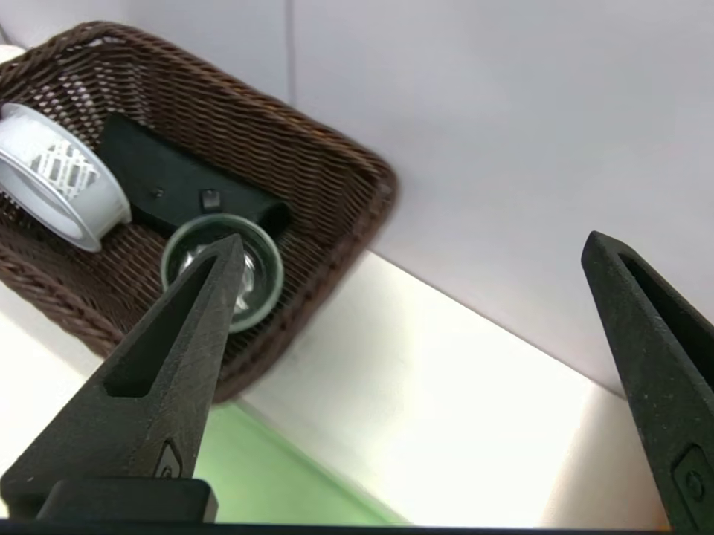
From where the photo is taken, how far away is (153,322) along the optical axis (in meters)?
0.091

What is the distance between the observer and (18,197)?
0.348 meters

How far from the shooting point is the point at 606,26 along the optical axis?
198mm

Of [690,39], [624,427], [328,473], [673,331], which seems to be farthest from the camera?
[624,427]

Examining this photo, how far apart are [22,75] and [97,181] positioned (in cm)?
11.8

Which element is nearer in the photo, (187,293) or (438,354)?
(187,293)

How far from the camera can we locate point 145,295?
35.9 centimetres

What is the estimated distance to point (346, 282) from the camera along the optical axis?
1.310 ft

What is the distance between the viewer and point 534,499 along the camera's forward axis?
1.020 ft

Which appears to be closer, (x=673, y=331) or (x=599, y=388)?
(x=673, y=331)

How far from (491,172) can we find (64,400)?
317mm

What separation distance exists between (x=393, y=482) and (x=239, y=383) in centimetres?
13.7

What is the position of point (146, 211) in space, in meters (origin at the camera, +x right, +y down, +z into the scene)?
(-0.157, -0.042, 0.363)

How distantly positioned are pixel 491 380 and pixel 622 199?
167mm

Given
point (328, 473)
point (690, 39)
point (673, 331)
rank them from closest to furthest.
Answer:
point (673, 331), point (690, 39), point (328, 473)

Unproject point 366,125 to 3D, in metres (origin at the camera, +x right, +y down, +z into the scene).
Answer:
(0.006, -0.093, 0.317)

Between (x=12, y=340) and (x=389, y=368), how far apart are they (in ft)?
0.896

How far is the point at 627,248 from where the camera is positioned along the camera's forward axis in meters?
0.111

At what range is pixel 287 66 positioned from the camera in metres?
0.323

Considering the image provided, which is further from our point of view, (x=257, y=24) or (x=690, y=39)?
(x=257, y=24)

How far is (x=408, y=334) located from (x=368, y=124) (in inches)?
6.31

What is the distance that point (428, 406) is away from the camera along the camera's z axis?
1.123ft

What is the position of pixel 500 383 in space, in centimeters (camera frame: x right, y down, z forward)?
(10.7, 8.7, 35.5)
